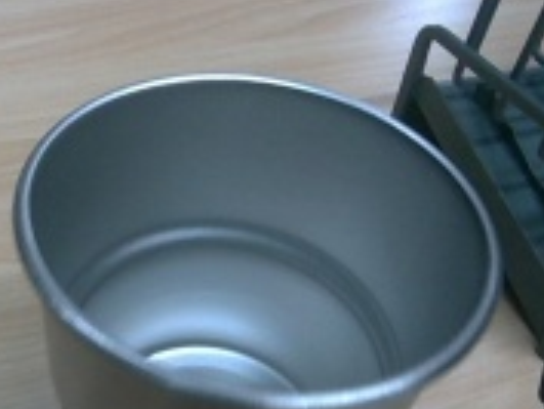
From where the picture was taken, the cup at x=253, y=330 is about 18 centimeters away.
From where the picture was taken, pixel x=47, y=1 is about 33 centimeters away.
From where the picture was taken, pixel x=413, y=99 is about 24 centimeters away.
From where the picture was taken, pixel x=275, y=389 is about 18 centimeters away.
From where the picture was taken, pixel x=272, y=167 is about 15 centimeters away.
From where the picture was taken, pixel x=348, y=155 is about 14 centimeters away.
